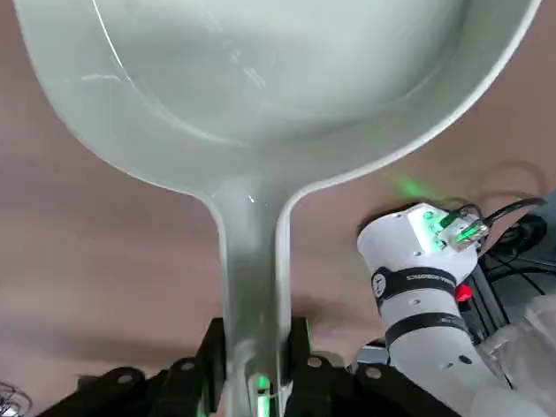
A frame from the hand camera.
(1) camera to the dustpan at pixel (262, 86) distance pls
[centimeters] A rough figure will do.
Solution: 18 cm.
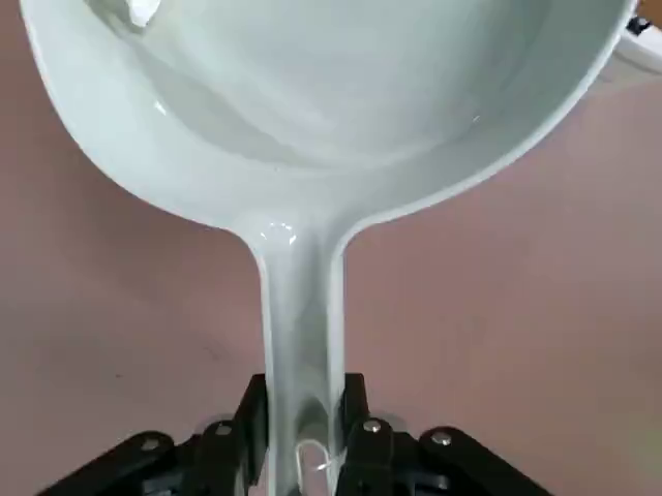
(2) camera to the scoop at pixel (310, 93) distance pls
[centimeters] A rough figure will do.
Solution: 20 cm.
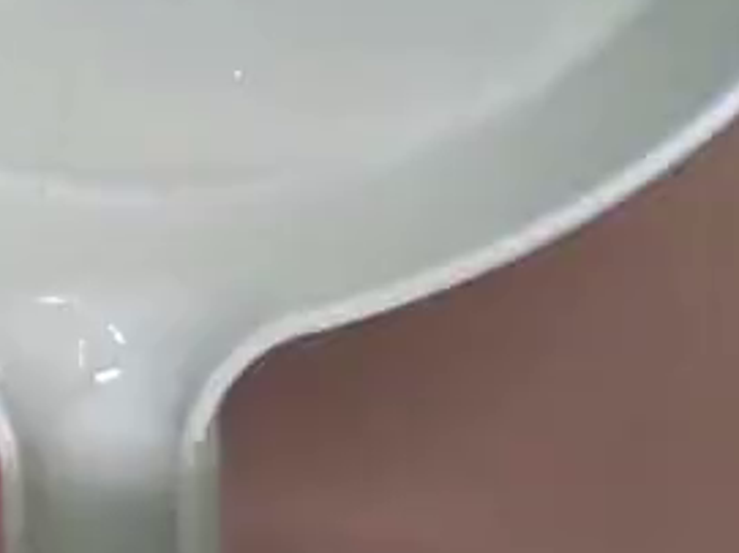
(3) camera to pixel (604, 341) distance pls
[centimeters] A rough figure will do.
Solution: 37 cm.
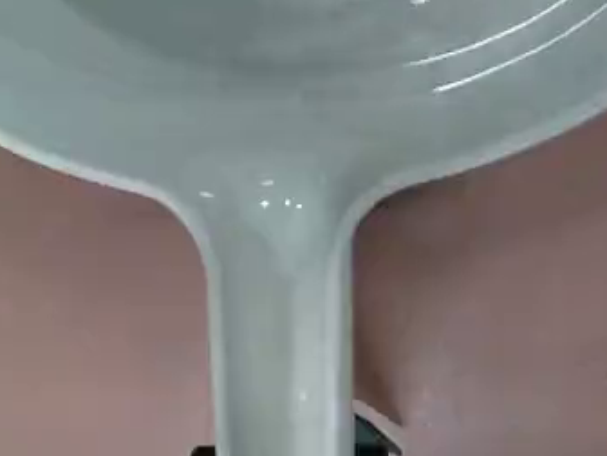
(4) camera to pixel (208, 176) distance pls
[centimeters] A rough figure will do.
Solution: 16 cm.
